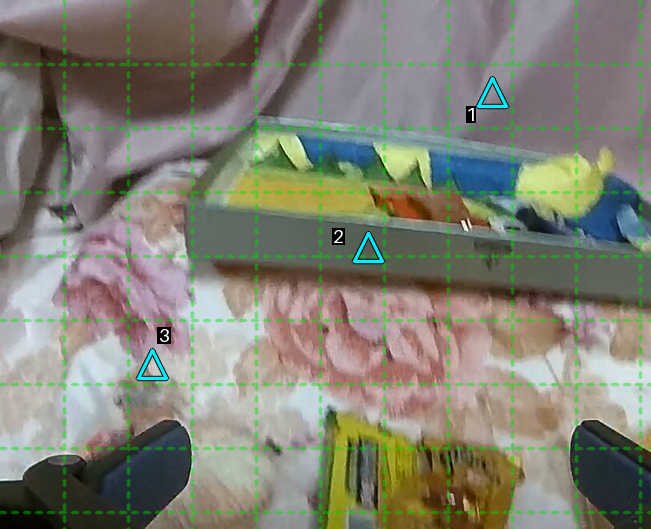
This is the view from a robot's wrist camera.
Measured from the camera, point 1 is 61.8 centimeters away.
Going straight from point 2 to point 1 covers 36.9 centimeters.
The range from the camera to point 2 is 33.9 centimeters.
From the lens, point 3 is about 36.1 centimeters away.
